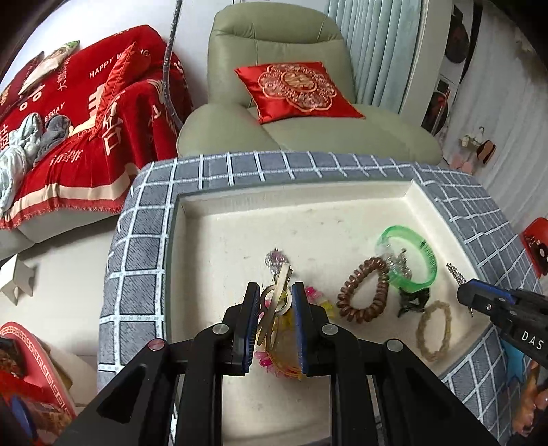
[request] Depth estimate for the cream tray at pixel column 219, row 240, please. Roughly is fine.
[reply] 189 mm
[request] The gold hair clip at pixel column 279, row 292 — depth? Roughly is fine.
[reply] 131 mm
[request] Estimate depth: pixel column 194, row 228. Roughly is fine.
[reply] 194 mm
[request] What depth does the camera see pixel column 131, row 237 at? Roughly is fine.
[reply] 178 mm
